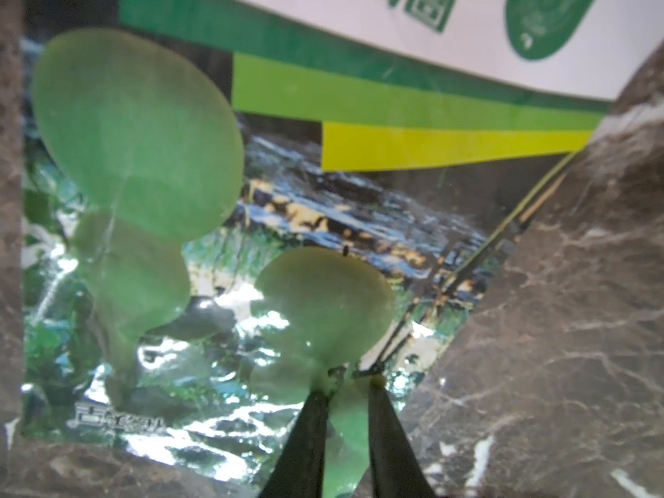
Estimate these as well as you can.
Depth-wise, which is further back, pixel (x=562, y=59) or pixel (x=137, y=300)?
Answer: Pixel (x=137, y=300).
Depth-wise, which is further back, pixel (x=84, y=481) or pixel (x=263, y=298)?
Answer: Pixel (x=84, y=481).
Depth-wise, which is further back, pixel (x=495, y=284) or pixel (x=142, y=442)?
Answer: Pixel (x=142, y=442).
